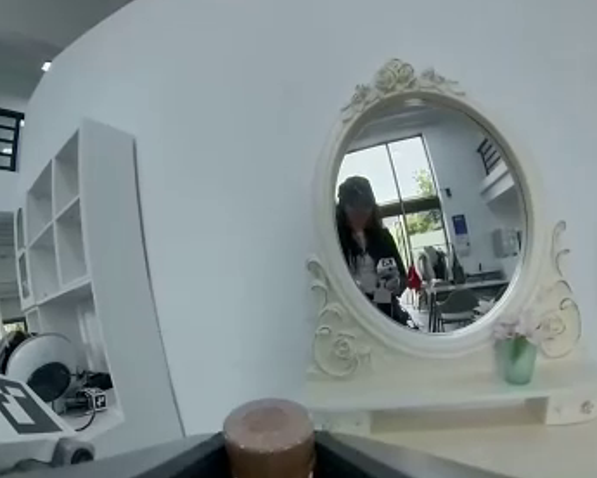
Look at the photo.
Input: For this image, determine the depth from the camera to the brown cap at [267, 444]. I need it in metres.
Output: approximately 0.073 m
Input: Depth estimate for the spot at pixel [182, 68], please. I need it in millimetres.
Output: approximately 957 mm
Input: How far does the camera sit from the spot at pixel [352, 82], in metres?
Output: approximately 0.678 m
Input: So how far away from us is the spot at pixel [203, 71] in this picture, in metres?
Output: approximately 0.906 m
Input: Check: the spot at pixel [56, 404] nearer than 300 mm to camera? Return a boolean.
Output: false
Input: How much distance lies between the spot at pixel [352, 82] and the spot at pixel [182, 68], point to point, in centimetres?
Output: approximately 71.0 cm
